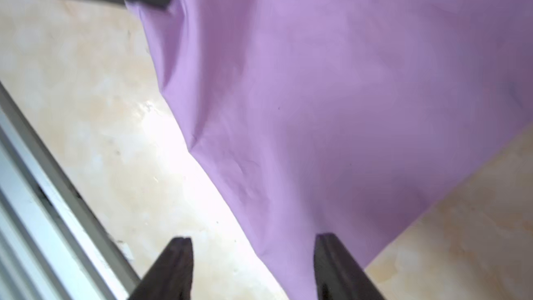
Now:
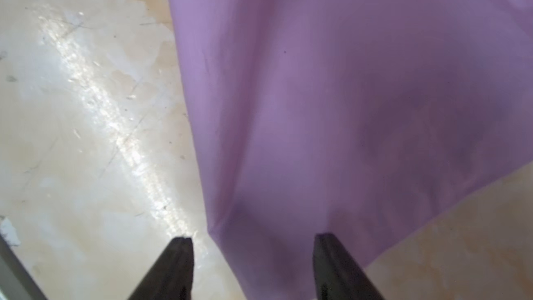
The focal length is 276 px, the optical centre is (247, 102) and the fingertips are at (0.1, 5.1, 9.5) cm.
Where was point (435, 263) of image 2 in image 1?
[465, 245]
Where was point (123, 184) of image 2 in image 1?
[188, 209]
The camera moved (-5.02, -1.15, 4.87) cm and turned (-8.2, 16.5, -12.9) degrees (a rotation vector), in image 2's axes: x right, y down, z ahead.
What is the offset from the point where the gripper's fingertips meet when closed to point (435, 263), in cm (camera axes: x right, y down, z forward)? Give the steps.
In image 1: (465, 245)
Lens distortion: small
With the camera's turn undone = (465, 245) rotated by (8.2, -16.5, 12.9) degrees = (325, 210)
Disparity in x = 325 - 435 = -110 px
Pixels from centre = 325 - 247 = 78 px
Depth = (focal length * move right - pixels from centre * move ahead) / disparity = (276 * (-5.02) - 78 * 4.87) / (-110) = (-1385.52 - 379.86) / (-110) = -1765.38 / (-110) = 16.0 cm
Right of the camera ~ 10.9 cm
Down from the camera ~ 8.7 cm
Offset = (right, down, depth) - fingertips = (10.9, 8.7, 16.0) - (0.1, 5.1, 9.5) = (10.8, 3.6, 6.5) cm
Between the fingers? no
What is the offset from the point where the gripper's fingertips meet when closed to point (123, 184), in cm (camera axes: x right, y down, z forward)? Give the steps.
In image 1: (188, 209)
Lens distortion: small
With the camera's turn undone = (188, 209) rotated by (8.2, -16.5, 12.9) degrees = (81, 150)
Disparity in x = 81 - 123 = -42 px
Pixels from centre = 81 - 247 = -166 px
Depth = (focal length * move right - pixels from centre * move ahead) / disparity = (276 * (-5.02) - (-166) * 4.87) / (-42) = (-1385.52 - (-808.42)) / (-42) = -577.1 / (-42) = 13.7 cm
Right of the camera ~ -6.2 cm
Down from the camera ~ 3.8 cm
Offset = (right, down, depth) - fingertips = (-6.2, 3.8, 13.7) - (0.1, 5.1, 9.5) = (-6.3, -1.3, 4.2) cm
Between the fingers? no
